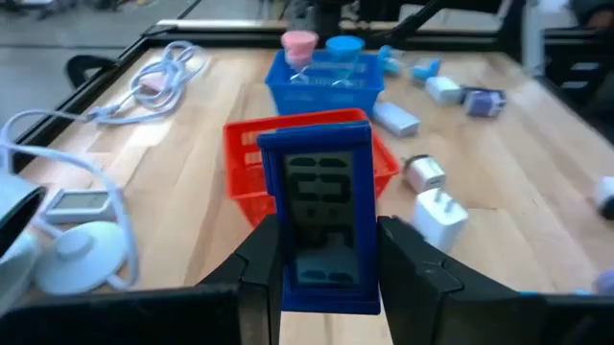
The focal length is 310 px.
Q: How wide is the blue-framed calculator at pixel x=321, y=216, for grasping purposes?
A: around 2.9 cm
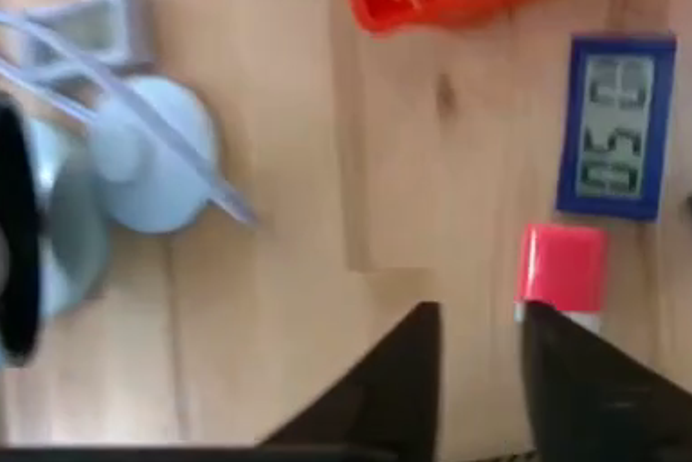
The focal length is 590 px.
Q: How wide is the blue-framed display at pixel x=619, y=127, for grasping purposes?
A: around 3.4 cm
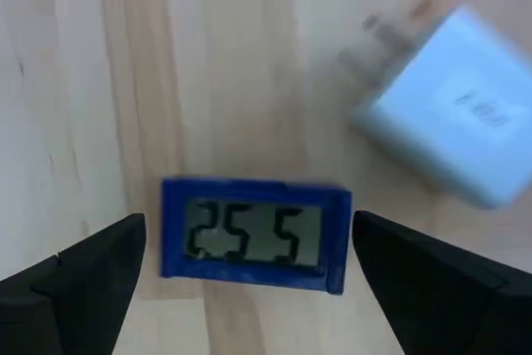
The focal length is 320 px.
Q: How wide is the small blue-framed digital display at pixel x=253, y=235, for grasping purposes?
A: around 3.6 cm
